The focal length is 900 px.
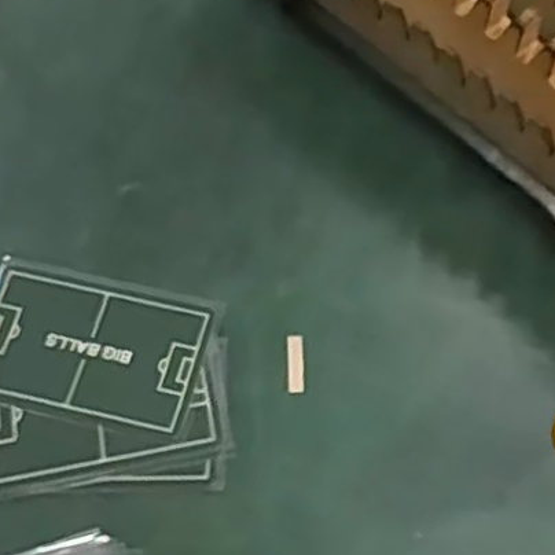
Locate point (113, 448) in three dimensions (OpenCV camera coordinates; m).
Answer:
(-0.058, 0.061, 0.316)

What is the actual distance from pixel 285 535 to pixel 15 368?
0.381 feet

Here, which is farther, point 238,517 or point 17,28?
point 17,28

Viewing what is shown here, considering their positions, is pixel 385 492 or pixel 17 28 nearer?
pixel 385 492

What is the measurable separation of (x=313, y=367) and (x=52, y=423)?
0.096m

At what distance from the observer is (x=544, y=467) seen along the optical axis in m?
0.310

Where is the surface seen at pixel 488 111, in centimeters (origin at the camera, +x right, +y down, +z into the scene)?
(7.8, -6.0, 33.9)

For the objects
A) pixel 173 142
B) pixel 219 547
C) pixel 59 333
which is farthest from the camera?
pixel 173 142

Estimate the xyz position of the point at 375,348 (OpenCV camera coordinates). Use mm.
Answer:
(37, 27, 335)

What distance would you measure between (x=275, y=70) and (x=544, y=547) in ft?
0.735

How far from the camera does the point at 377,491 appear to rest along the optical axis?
308mm

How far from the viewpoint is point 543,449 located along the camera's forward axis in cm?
31.3

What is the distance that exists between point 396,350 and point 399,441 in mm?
36

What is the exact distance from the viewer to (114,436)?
0.317 m

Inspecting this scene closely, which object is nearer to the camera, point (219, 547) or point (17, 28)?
point (219, 547)

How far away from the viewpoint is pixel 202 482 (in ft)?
1.024

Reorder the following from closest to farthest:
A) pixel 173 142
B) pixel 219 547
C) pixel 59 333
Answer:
pixel 219 547 < pixel 59 333 < pixel 173 142

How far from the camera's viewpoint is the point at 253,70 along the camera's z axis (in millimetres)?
397

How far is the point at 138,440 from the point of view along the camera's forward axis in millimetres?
318

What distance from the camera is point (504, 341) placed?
1.094 ft

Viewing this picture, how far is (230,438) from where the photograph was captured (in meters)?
0.317

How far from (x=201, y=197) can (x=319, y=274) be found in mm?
58

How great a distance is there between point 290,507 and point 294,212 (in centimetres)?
12.1
